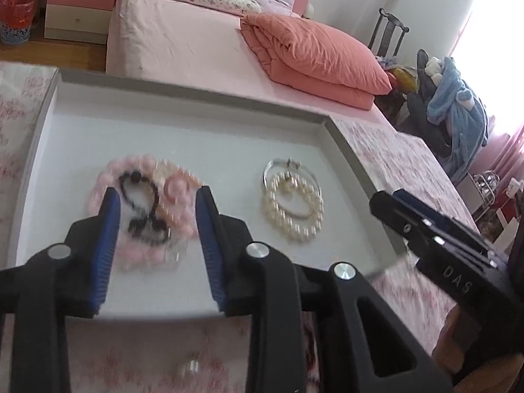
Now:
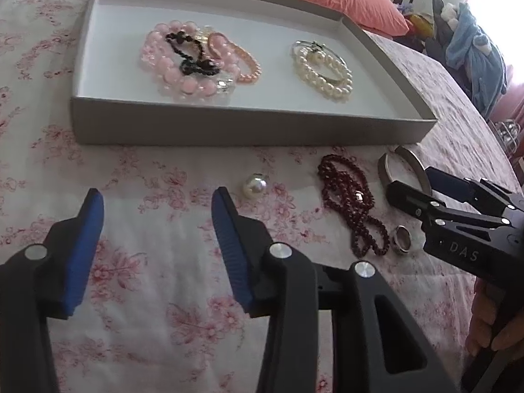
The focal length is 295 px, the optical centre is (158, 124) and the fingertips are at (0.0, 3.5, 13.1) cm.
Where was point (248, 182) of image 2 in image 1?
[182, 364]
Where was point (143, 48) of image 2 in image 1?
[92, 195]
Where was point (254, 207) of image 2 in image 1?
[186, 384]
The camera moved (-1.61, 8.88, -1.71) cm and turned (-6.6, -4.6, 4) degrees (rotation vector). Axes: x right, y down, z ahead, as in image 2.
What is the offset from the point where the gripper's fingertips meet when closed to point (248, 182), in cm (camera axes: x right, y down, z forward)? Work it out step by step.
Same point in image 1: (182, 364)
Lens distortion: too large to triangulate
Depth by eye ~ 15.4 cm
Right of the camera ~ 4.9 cm
Down from the camera ~ 3.2 cm
From the fingertips = (right, down, depth) - fingertips = (4.9, 3.2, 15.4) - (0.0, 3.5, 13.1) = (4.9, -0.3, 2.3) cm
Between the fingers? no
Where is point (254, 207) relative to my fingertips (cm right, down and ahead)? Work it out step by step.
Same point in image 1: (186, 384)
Lens distortion: too large to triangulate
Depth by eye ~ 15.3 cm
Right of the camera ~ 5.3 cm
Down from the camera ~ 4.6 cm
From the fingertips = (right, down, depth) - fingertips = (5.3, 4.6, 15.3) - (0.0, 3.5, 13.1) = (5.3, 1.1, 2.2) cm
Between the fingers? no
